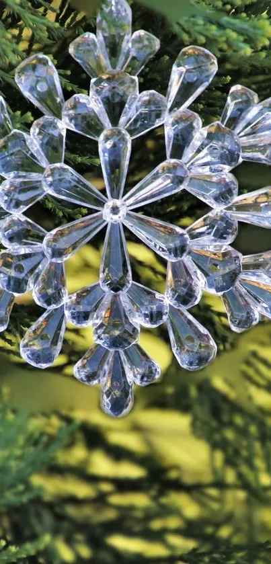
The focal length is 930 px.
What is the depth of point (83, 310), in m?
0.276
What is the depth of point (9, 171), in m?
0.266
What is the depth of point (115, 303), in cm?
27.7
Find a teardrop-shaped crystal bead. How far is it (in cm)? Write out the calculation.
Location: (114, 159)
Opposite edges: (114, 197), (115, 127)
Apparent size = sqrt((115 - 114)^2 + (197 - 127)^2) = 70 px
True size: about 1.9 cm
Depth = focal length * true size / apparent size = 930 * 1.9 / 70 = 25.2 cm
